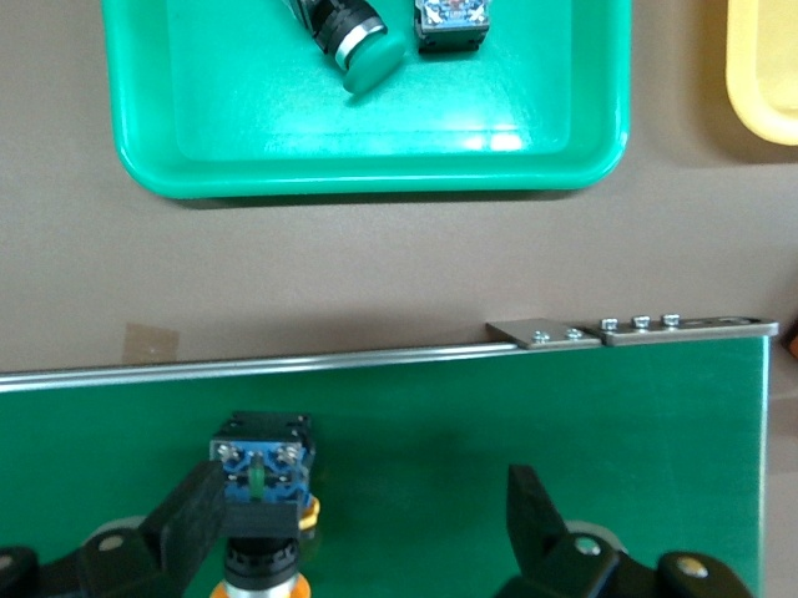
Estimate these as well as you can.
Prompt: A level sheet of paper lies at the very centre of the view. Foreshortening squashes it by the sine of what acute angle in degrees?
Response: ~84 deg

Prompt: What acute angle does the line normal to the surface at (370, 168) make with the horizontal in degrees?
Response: ~31 deg

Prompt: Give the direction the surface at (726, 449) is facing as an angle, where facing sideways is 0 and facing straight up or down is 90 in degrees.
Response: ~87 deg

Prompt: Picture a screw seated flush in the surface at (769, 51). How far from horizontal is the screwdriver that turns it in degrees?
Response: ~90 deg

